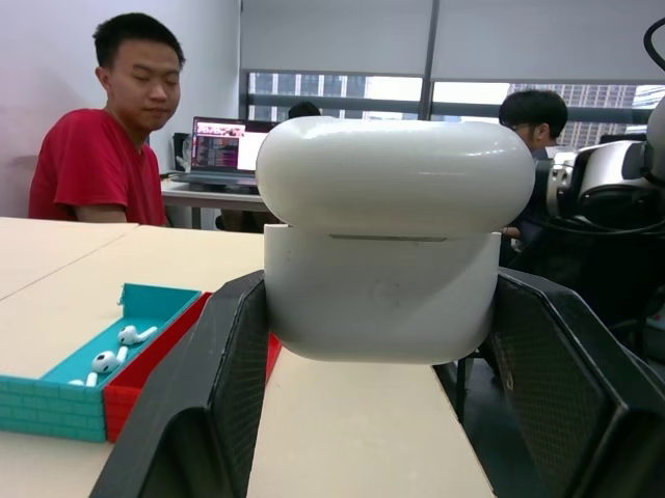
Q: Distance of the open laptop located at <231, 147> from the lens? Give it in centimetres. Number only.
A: 142.3
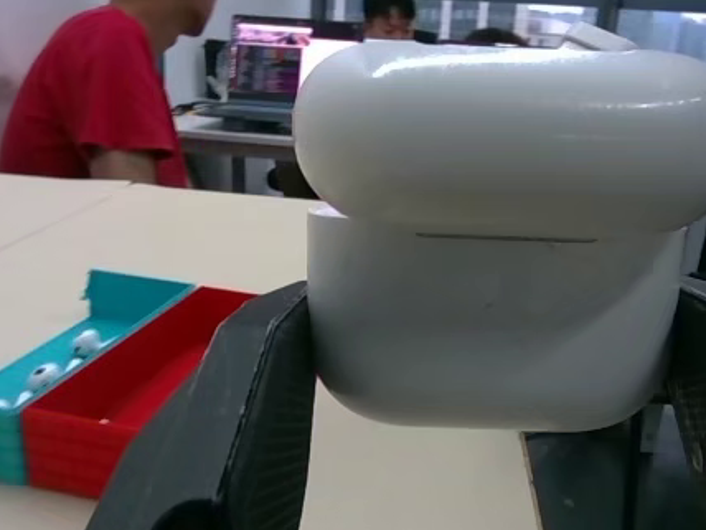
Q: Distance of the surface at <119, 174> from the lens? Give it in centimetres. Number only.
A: 101.3
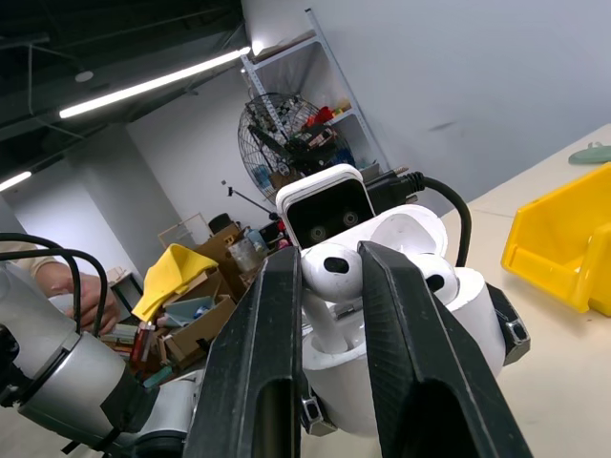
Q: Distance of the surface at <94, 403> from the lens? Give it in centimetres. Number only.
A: 26.4
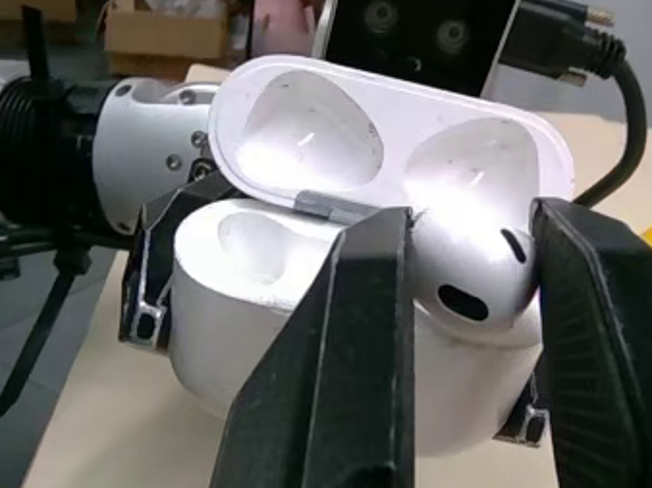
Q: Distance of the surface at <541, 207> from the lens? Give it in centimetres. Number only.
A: 9.5
